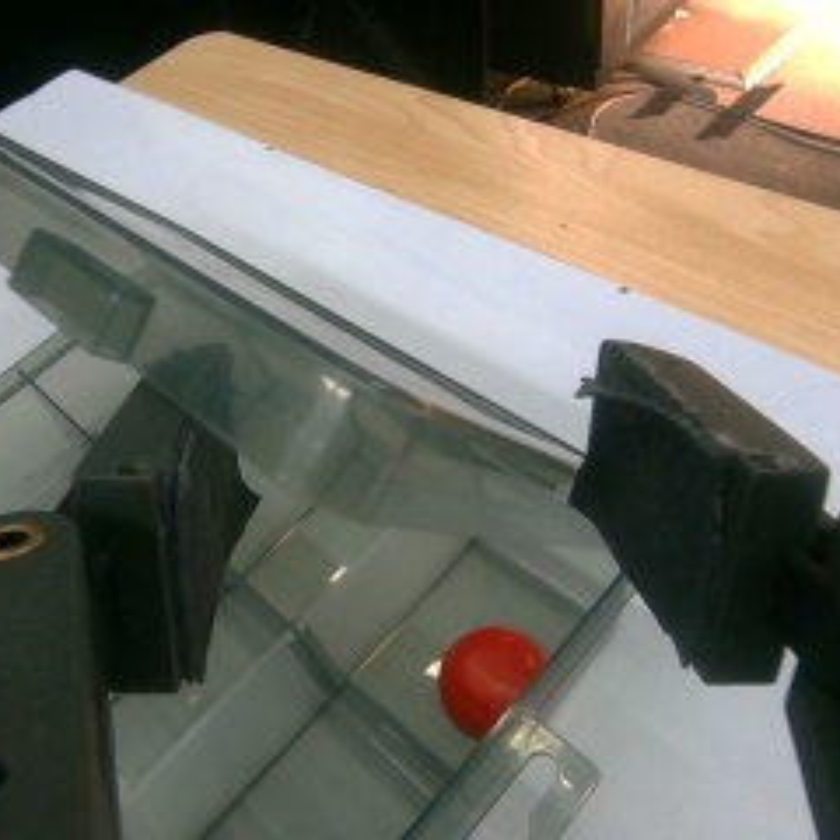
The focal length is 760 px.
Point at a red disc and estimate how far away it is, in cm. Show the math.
Pixel: (491, 659)
Opposite edges: (450, 711), (516, 634)
Apparent size = √((516 − 450)² + (711 − 634)²) = 101 px
Real size ≈ 2.6 cm
Distance = focal length × real size ÷ apparent size = 760 × 2.6 ÷ 101 = 19.6 cm
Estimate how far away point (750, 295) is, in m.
0.293
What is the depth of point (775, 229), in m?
0.312
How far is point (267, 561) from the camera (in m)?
0.237
